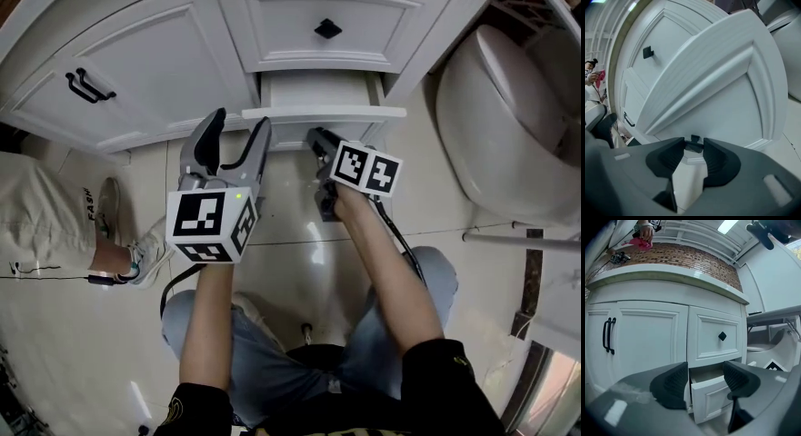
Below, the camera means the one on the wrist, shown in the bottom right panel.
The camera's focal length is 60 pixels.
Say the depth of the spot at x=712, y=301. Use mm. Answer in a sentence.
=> The distance from the camera to the spot at x=712, y=301 is 248 mm.
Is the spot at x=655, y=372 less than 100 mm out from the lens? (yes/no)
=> yes
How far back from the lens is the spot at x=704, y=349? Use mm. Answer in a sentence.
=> The depth of the spot at x=704, y=349 is 221 mm.
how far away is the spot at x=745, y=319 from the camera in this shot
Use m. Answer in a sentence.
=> The spot at x=745, y=319 has a depth from the camera of 0.292 m.
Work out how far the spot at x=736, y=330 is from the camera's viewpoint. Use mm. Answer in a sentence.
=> In camera coordinates, the spot at x=736, y=330 has a depth of 266 mm.
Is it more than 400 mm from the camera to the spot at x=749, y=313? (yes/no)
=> yes
